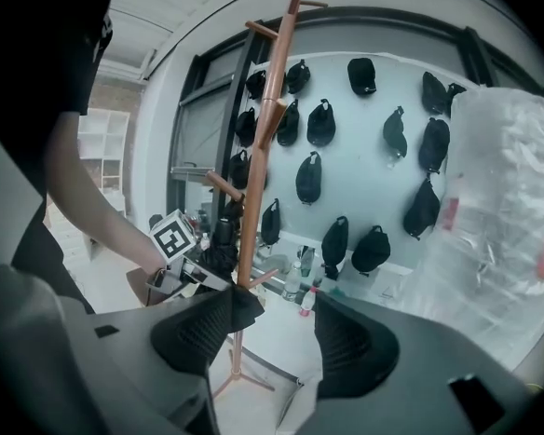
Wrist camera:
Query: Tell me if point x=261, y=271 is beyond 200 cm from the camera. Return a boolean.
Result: False
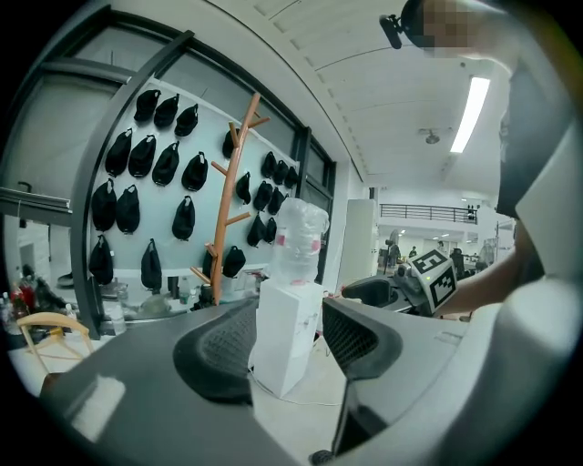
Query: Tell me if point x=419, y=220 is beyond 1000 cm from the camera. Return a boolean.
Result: False
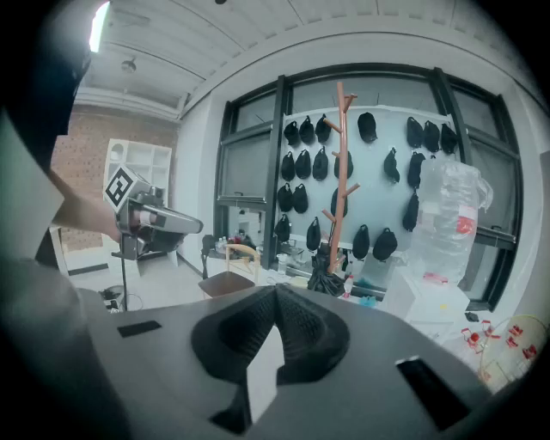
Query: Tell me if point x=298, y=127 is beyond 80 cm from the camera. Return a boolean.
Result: True
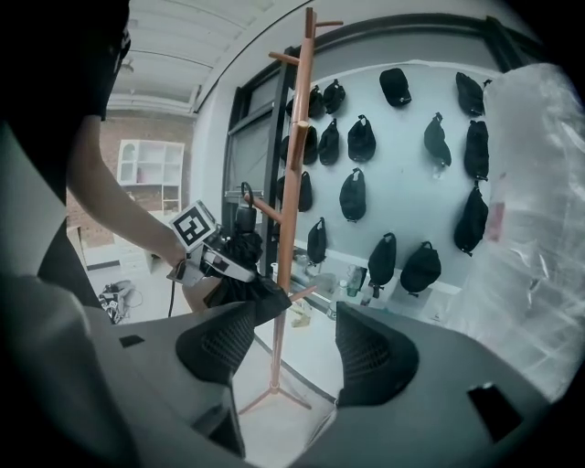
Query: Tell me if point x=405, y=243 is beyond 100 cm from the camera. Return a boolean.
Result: False
